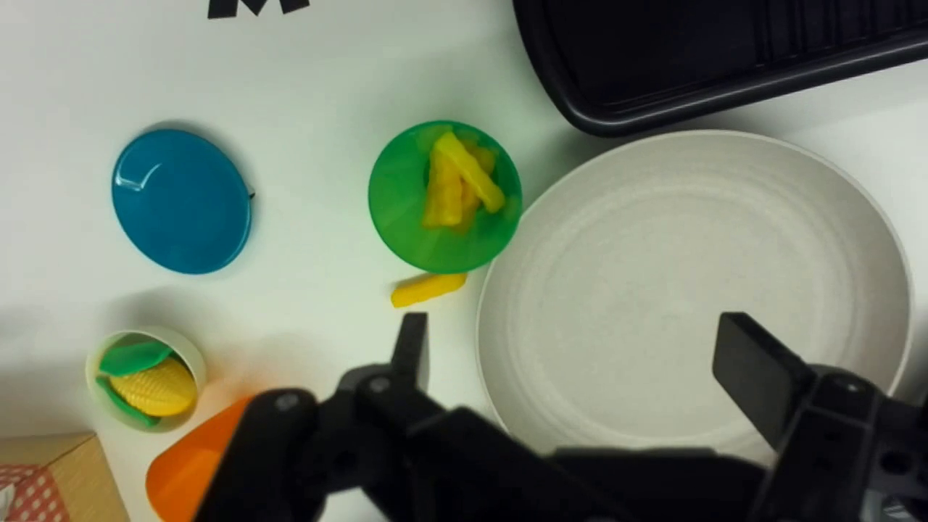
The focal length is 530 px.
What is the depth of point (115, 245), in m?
0.381
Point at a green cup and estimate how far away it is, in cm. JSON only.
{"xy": [396, 210], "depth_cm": 30.1}
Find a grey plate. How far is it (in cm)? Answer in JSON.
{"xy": [667, 305], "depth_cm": 35.0}
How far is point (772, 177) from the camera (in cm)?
31.4
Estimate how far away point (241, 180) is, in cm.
34.8
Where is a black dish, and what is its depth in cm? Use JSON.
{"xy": [697, 65], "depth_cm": 30.6}
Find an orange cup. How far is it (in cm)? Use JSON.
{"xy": [191, 463], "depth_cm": 35.1}
